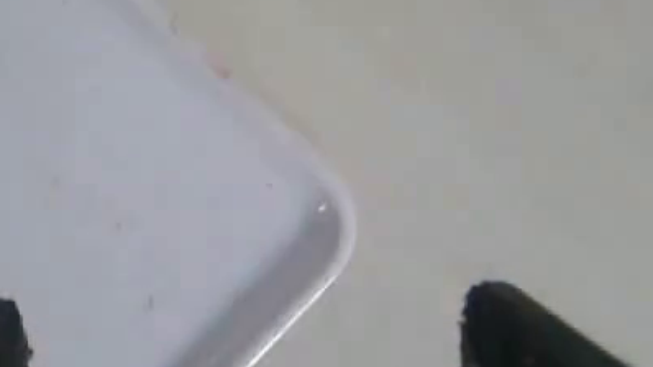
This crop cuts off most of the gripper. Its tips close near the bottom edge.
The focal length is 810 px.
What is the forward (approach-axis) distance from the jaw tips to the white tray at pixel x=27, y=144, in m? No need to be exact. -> 0.18
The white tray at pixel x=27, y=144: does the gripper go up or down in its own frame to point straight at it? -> down
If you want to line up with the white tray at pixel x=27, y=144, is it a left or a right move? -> left
